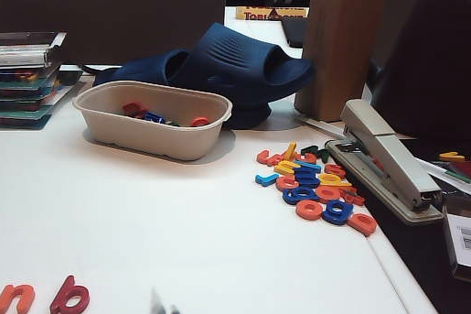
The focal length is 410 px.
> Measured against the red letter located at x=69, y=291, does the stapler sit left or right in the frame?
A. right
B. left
A
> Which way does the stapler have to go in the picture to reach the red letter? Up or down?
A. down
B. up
A
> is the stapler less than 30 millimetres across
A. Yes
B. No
B
